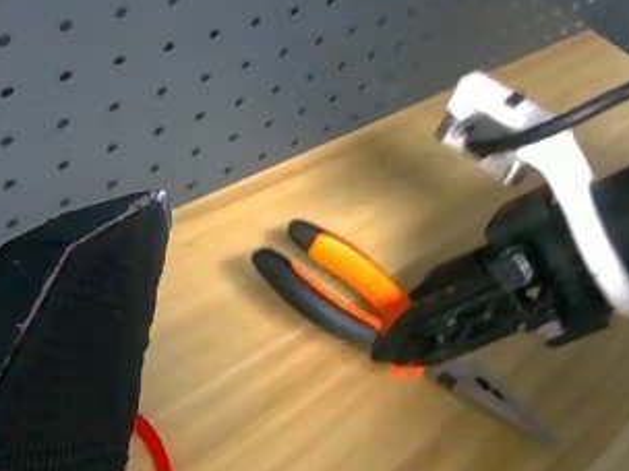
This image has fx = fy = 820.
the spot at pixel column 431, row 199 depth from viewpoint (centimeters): 49.1
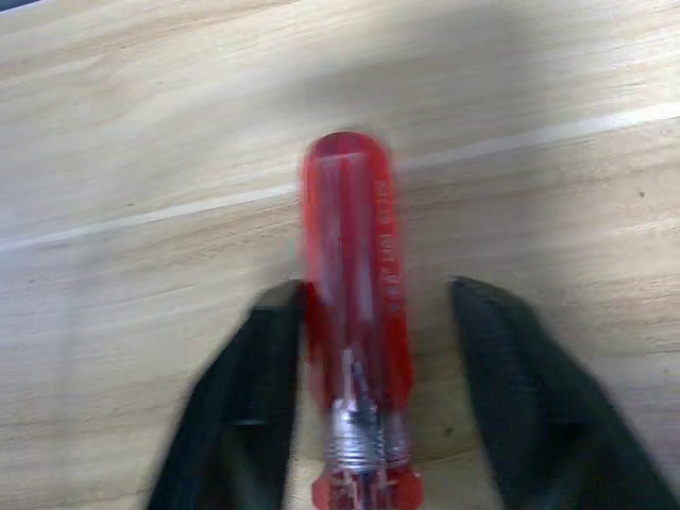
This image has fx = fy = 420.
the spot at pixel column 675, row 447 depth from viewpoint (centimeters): 8.9
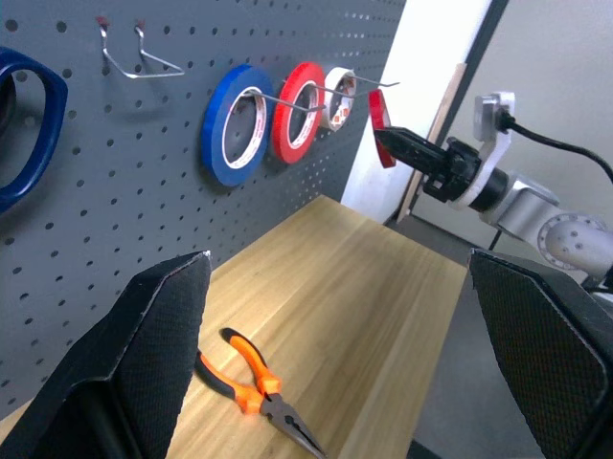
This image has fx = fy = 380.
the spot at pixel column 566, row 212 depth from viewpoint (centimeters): 38.9
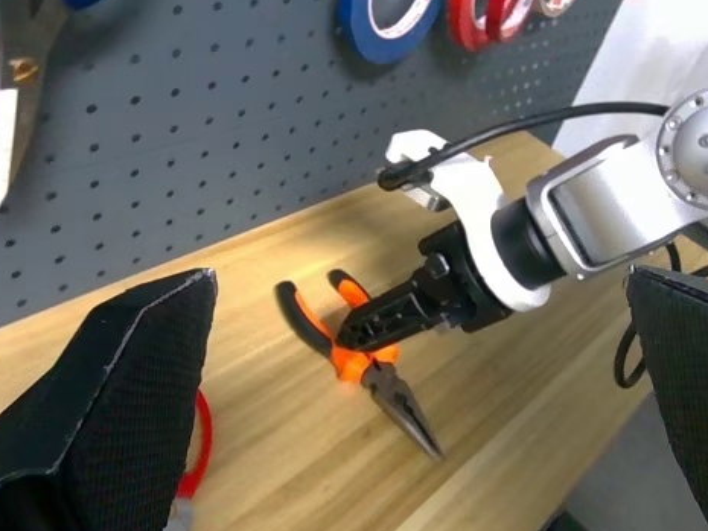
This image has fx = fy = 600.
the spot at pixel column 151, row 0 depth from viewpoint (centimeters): 29.0
